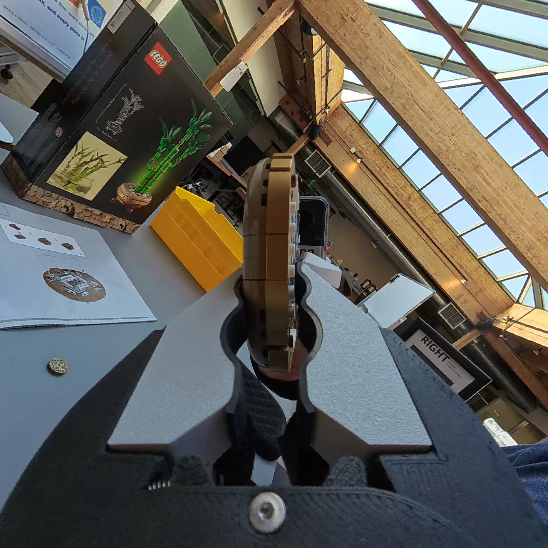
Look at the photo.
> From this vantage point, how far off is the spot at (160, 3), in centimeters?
452.3 cm or so.
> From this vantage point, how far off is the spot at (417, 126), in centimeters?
423.6 cm or so.
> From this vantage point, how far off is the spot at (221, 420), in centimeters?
6.8 cm or so.
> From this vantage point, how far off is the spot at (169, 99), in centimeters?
42.7 cm or so.
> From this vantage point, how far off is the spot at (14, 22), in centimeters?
36.7 cm or so.
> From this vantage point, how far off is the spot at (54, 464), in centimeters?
5.8 cm or so.
